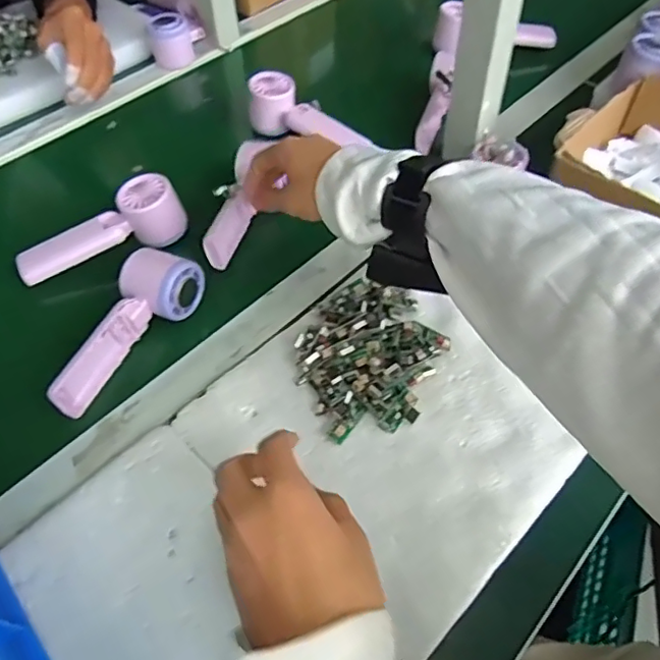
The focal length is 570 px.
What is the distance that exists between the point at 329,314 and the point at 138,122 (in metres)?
0.480

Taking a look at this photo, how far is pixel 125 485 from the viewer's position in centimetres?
41.9

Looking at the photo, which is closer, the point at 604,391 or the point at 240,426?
the point at 604,391

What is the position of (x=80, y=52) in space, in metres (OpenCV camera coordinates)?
(-0.284, -0.317, 0.648)

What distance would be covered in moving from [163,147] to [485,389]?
593 mm

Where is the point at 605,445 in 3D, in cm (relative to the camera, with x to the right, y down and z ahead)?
(14.7, 6.2, 30.3)

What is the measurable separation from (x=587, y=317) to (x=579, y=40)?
1129 millimetres

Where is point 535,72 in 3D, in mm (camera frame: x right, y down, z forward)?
(294, -369, 815)

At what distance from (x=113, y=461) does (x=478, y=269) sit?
303mm

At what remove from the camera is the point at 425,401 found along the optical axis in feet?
1.486

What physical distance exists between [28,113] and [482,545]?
740mm

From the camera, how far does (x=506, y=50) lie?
1.763 ft

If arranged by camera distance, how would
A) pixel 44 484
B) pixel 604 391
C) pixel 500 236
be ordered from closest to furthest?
1. pixel 604 391
2. pixel 500 236
3. pixel 44 484

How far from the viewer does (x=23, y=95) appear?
0.731m

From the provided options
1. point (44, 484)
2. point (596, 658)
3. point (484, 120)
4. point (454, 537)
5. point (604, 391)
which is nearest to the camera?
point (604, 391)

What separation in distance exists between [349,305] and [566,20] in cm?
104.1

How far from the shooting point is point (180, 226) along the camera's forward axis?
585mm

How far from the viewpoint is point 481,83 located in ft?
1.836

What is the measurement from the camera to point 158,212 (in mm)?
564

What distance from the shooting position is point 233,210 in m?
0.593

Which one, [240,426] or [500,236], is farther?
[240,426]

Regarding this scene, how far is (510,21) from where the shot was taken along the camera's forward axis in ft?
1.698

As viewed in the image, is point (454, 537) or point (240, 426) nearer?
point (454, 537)
